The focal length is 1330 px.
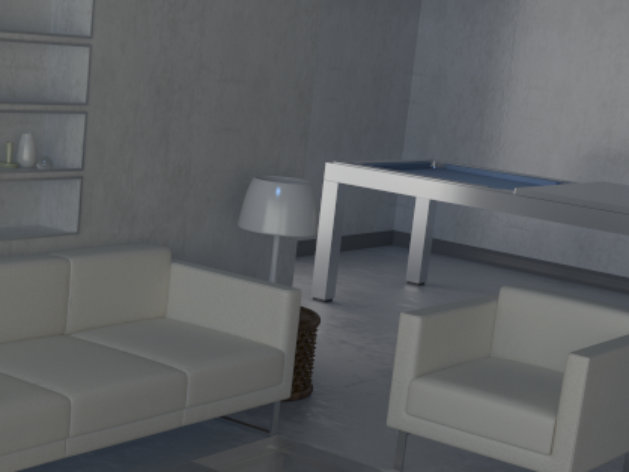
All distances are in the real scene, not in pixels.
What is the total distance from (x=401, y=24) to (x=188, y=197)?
4567 millimetres

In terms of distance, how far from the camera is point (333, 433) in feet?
17.4

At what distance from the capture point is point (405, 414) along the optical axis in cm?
490

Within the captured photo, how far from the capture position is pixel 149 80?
5.46 m

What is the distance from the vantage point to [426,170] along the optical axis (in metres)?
8.31

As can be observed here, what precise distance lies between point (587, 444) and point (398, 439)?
715 millimetres

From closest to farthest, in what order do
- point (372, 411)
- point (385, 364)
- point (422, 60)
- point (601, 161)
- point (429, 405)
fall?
1. point (429, 405)
2. point (372, 411)
3. point (385, 364)
4. point (601, 161)
5. point (422, 60)

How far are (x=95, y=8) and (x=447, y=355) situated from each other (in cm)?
188

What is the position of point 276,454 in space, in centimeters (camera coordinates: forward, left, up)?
(437, 13, -72)

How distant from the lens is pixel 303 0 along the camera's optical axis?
20.4ft

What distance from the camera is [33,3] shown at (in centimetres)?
518

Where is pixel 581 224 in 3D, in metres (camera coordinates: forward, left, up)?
(6.94, -1.37, 0.05)

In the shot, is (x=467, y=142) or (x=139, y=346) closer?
(x=139, y=346)

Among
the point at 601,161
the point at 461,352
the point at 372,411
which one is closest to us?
the point at 461,352

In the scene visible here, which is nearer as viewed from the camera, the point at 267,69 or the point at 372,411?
the point at 372,411

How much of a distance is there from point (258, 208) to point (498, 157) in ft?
14.9

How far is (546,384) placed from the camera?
16.1 ft

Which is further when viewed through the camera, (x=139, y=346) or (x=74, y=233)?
(x=74, y=233)

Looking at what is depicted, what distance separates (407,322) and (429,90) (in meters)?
5.50

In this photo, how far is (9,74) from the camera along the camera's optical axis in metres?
5.13

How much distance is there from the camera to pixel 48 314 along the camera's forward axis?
16.0 ft

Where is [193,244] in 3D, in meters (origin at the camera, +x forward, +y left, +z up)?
(5.86, 0.53, -0.04)

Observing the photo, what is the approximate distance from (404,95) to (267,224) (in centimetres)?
477
